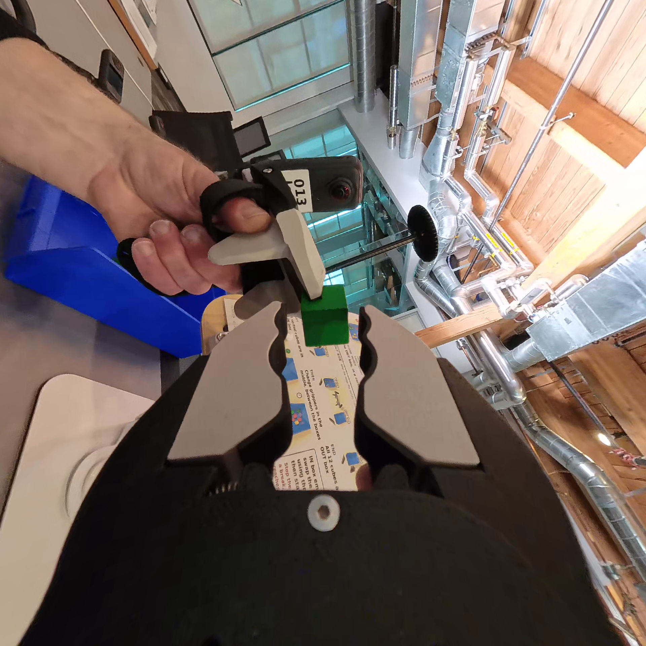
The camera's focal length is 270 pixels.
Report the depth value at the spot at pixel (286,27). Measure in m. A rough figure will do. about 3.83 metres
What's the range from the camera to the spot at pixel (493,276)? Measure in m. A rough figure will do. about 2.58 metres
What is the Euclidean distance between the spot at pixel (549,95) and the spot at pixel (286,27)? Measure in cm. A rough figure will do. about 374 centimetres
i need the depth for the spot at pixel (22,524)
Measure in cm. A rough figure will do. about 21 centimetres
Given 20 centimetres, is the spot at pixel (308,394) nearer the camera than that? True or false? false
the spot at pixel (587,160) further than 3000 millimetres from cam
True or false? false
